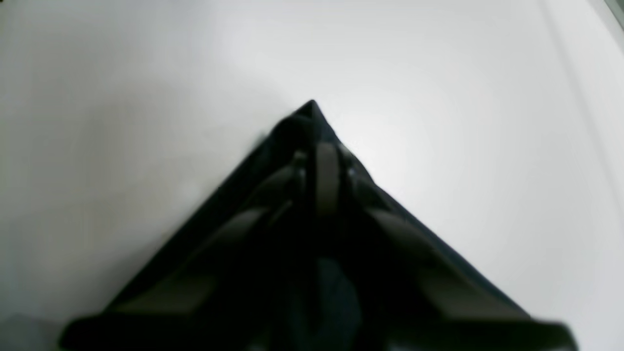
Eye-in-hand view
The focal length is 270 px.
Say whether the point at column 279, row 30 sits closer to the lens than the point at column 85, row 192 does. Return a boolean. False
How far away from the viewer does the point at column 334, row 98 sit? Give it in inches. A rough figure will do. 6 inches
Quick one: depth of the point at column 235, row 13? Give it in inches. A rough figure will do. 6 inches
